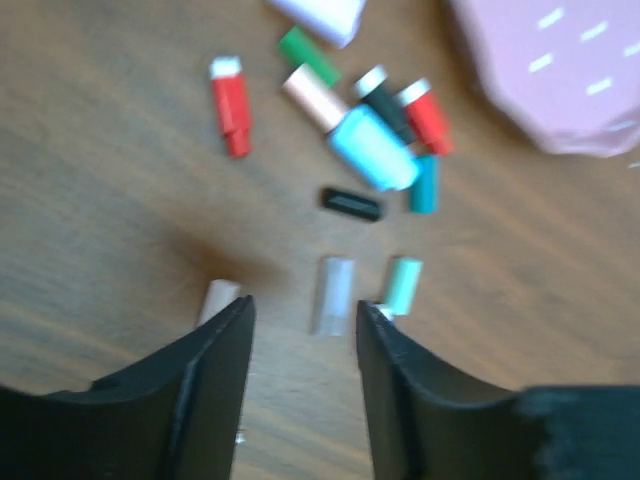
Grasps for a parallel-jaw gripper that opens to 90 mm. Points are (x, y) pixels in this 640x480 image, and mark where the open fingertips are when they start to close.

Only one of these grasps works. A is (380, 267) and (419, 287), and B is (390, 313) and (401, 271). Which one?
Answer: A

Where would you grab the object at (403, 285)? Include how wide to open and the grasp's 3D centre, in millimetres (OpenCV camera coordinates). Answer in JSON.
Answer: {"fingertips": [[373, 276], [421, 290]], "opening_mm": 32, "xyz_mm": [40, 22, 217]}

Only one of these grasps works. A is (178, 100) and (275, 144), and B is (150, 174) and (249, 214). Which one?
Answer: A

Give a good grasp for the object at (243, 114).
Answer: [[190, 117], [269, 108]]

